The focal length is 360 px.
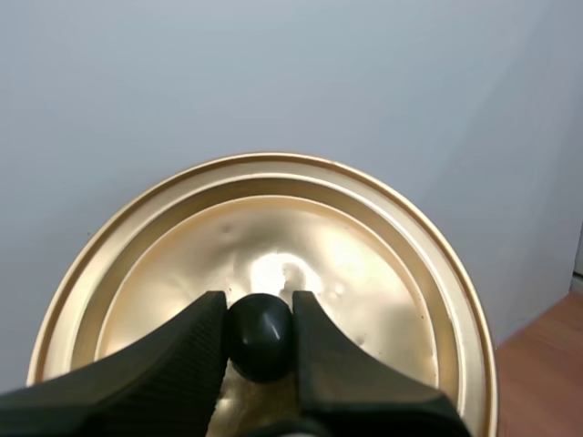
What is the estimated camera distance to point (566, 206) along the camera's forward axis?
0.554 m

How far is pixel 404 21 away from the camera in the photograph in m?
0.299

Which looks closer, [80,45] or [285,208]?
[285,208]

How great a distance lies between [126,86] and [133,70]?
1.1 cm

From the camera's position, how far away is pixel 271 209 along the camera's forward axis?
15.8cm

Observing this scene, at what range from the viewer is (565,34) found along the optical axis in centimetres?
40.4

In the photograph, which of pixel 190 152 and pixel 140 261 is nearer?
pixel 140 261

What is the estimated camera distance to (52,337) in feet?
0.431

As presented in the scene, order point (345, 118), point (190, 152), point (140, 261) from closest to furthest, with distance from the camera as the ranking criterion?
point (140, 261), point (190, 152), point (345, 118)

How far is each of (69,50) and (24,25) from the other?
21 millimetres

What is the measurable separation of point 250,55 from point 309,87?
53 millimetres

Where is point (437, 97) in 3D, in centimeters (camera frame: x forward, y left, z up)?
(34.6, -13.7, 11.8)

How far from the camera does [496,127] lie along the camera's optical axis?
0.403 m

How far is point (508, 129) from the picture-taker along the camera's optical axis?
0.416 metres

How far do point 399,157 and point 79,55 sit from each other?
0.888 feet

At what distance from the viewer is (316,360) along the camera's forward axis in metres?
0.071

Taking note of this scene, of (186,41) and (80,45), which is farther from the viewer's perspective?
(186,41)

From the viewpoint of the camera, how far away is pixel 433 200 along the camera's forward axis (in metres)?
0.393

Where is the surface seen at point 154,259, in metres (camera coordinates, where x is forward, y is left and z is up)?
(0.152, 0.062, -0.018)

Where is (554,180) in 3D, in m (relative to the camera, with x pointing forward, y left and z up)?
(0.508, -0.372, 0.054)

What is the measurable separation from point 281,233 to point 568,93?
0.486 meters

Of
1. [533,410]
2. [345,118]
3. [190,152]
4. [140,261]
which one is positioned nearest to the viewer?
[140,261]

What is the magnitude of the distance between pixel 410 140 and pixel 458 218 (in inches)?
5.48
